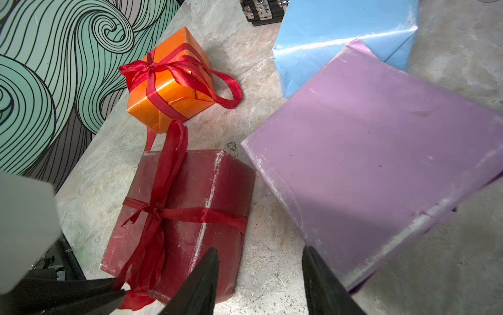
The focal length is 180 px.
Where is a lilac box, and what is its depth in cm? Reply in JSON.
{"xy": [380, 163], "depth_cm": 11.9}
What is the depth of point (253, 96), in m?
0.305
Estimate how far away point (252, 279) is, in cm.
19.5
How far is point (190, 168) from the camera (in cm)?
19.0
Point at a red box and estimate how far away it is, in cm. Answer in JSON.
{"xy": [217, 185], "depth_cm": 17.4}
